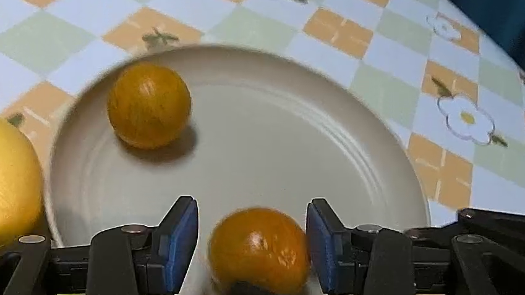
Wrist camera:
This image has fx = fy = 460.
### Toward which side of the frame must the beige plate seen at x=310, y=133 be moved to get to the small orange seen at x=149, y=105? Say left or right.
Left

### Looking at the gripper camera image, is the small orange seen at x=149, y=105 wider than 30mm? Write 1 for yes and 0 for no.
1

